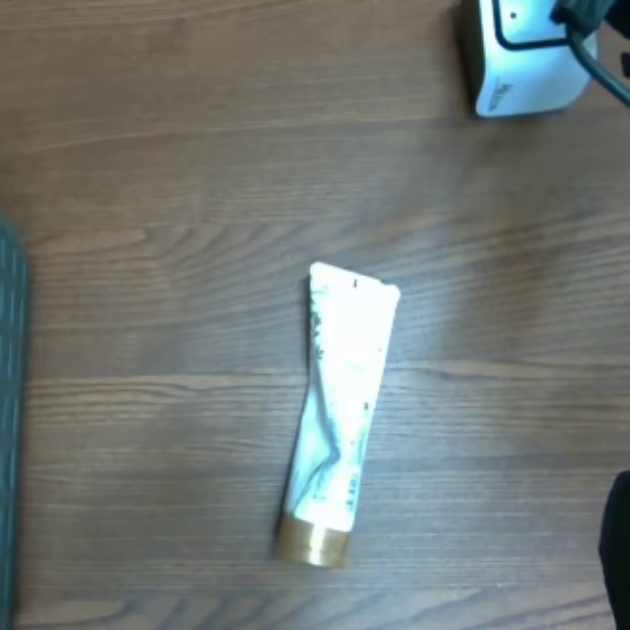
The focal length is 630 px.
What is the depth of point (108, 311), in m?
0.51
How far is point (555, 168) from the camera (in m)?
0.53
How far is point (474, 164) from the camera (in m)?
0.53
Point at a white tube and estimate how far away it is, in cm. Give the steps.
Location: (351, 299)
Edge pixels: (299, 561), (356, 274)
Span in pixels = √((356 - 299)² + (561 - 274)²) = 293 px
Physical span ≈ 20.8 cm
Depth = focal length × physical span / span in pixels = 630 × 20.8 / 293 = 44.7 cm
